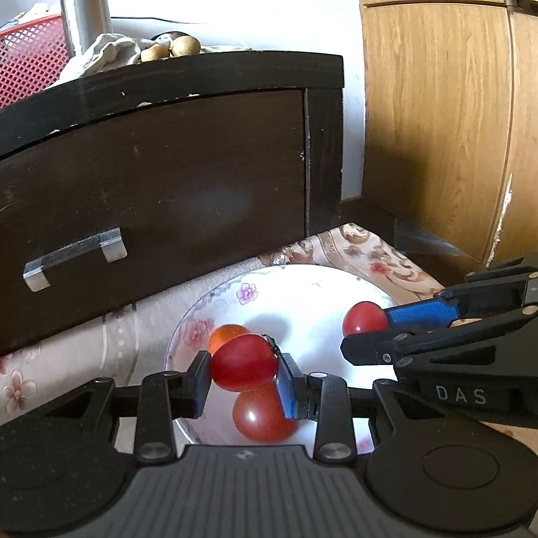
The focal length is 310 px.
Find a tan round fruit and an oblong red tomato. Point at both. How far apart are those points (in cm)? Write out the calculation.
Tan round fruit: pixel (185, 45), depth ≈ 20.5 cm
Oblong red tomato: pixel (245, 363), depth ≈ 14.1 cm
Difference in the image plane ≈ 25.2 cm
Depth difference = 20.5 − 14.1 = 6.4 cm
Distance = √(difference in the image plane² + depth difference²) = √(25.2² + 6.4²) = 26.0 cm
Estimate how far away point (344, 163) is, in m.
0.790
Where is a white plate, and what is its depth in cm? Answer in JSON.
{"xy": [298, 305], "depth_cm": 26.5}
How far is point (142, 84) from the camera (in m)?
0.179
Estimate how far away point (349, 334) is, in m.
0.167
